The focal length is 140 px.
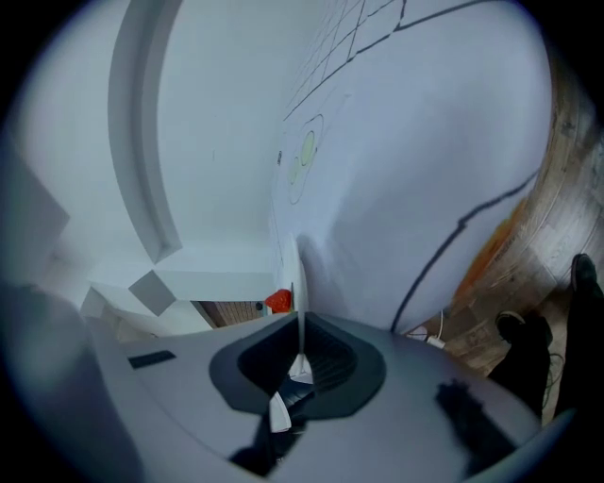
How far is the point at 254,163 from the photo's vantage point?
22.71 inches

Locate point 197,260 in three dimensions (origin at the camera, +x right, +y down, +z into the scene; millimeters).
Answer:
(-654, 138, 777)

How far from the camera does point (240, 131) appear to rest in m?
0.478

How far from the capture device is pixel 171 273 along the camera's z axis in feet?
2.297

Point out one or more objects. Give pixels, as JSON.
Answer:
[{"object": "plate", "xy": [299, 274]}]

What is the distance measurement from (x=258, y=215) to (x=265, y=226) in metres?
0.084

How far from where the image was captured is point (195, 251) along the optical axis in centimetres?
80.5

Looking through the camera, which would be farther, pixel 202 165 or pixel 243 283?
pixel 243 283

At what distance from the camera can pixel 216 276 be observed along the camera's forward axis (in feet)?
2.566

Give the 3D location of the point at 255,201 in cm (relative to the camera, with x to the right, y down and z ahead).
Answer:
(-23.7, -19.1, 69.4)

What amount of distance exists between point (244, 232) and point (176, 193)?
1.400 ft

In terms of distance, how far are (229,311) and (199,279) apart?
3.056 feet

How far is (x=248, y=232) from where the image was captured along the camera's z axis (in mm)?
806

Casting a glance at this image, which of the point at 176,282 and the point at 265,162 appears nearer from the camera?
the point at 265,162

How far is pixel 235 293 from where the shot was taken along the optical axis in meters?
0.922

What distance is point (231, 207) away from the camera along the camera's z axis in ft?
2.248

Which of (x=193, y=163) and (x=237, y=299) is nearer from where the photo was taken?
(x=193, y=163)

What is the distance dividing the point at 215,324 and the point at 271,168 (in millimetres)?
1979
